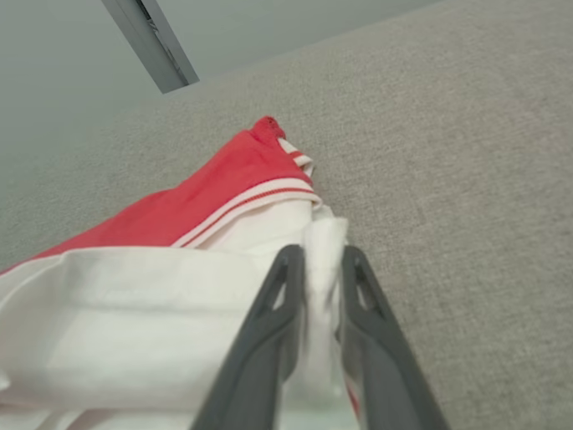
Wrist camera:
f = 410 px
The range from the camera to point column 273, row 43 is 60 centimetres.
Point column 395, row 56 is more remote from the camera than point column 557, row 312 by 14 centimetres.
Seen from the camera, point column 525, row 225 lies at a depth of 14 centimetres.
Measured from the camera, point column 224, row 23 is 59 centimetres away.
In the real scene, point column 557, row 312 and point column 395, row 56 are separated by 19 centimetres, point to point.
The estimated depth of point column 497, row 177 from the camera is 16 centimetres.
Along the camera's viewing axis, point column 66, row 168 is 30 centimetres out.
